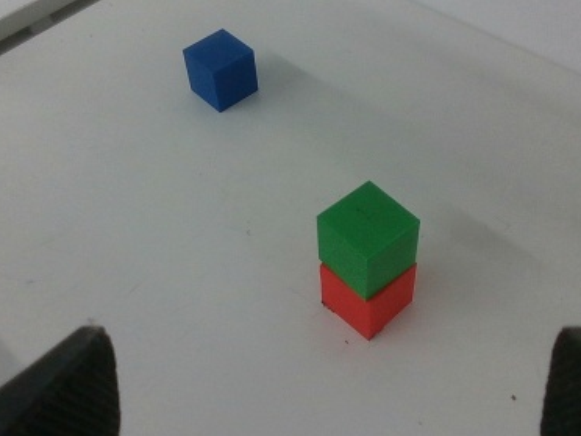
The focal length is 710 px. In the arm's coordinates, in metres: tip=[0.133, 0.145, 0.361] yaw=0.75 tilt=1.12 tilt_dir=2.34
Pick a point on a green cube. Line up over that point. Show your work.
Green cube: pixel (366, 225)
Going straight down, the gripper lands: below the image
Gap right in the image ≈ 0.033 m
Gap up in the image ≈ 0.250 m
Image right, in the arm's axes = (cos(yaw), sin(yaw)) = (cos(0.75), sin(0.75)) = (0.732, 0.682)
Image up, in the arm's axes = (-sin(yaw), cos(yaw)) = (-0.682, 0.732)
Move = gap right * image right + gap up * image up = 0.033 * (0.732, 0.682) + 0.250 * (-0.682, 0.732) = (-0.146, 0.206) m
Goal = tip + move = (0.133, 0.145) + (-0.146, 0.206) = (-0.013, 0.351) m
Distance to move = sqrt((-0.146)^2 + 0.206^2) = 0.252 m
Lined up to begin with (within 0.02 m)? 0.252 >= 0.02, so no
